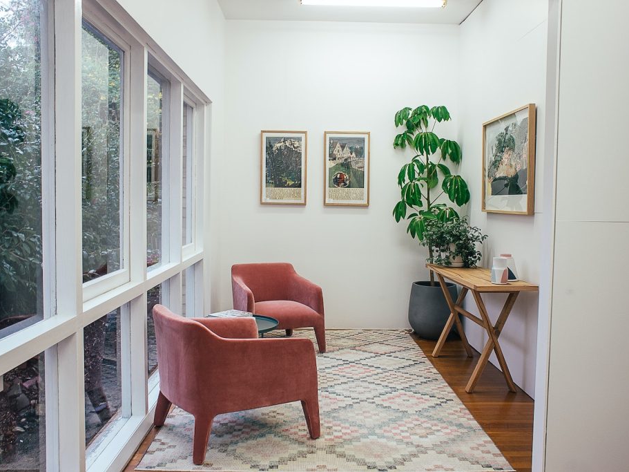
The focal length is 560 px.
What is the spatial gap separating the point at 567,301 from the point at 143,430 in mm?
2294

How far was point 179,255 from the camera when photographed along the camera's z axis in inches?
157

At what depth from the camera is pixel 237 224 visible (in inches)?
228

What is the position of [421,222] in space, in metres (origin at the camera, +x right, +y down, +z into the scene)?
(1.03, -0.13, 5.33)

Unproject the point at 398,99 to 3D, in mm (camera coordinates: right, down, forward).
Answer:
(865, -1414, 5751)

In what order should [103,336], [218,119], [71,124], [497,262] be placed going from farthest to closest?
[218,119] > [497,262] > [103,336] > [71,124]

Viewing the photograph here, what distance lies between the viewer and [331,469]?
107 inches

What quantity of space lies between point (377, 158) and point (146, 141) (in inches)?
120

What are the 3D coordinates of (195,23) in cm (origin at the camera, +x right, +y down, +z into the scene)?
(-89, -158, 416)

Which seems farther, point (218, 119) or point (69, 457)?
point (218, 119)

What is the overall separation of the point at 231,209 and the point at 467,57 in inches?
111

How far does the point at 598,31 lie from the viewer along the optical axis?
2348mm

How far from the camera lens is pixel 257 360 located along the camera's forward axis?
2.83m

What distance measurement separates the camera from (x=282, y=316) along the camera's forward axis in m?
4.63

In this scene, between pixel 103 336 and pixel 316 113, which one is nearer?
pixel 103 336

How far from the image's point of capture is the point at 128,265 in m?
3.00

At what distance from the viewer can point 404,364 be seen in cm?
458

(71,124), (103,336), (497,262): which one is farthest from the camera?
(497,262)

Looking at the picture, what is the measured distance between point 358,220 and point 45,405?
4050mm

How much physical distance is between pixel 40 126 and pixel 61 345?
83 centimetres

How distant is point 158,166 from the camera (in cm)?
376

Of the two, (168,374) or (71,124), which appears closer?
(71,124)

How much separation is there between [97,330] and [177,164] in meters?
1.61
